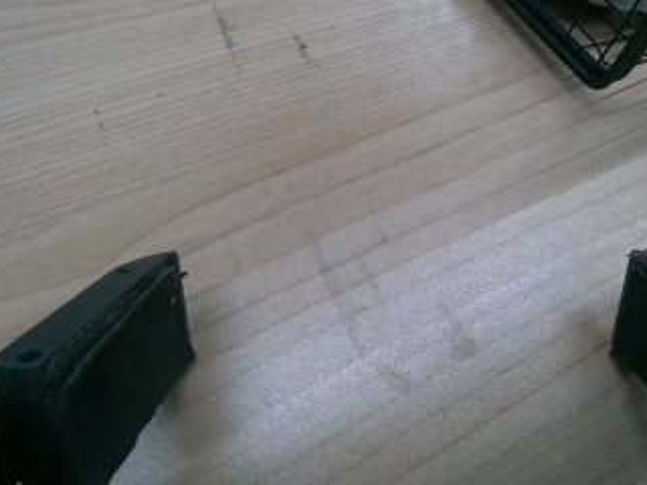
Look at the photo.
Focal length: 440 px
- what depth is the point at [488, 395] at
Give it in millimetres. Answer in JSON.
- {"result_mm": 90}
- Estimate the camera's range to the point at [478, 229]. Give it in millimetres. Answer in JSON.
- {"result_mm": 108}
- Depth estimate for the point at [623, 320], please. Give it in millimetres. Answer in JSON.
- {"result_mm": 79}
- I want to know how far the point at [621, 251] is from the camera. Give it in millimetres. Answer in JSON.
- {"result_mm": 102}
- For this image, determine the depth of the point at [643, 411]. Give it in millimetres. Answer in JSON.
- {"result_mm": 86}
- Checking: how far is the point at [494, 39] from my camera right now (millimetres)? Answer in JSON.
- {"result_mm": 137}
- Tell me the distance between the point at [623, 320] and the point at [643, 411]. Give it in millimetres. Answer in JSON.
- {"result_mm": 24}
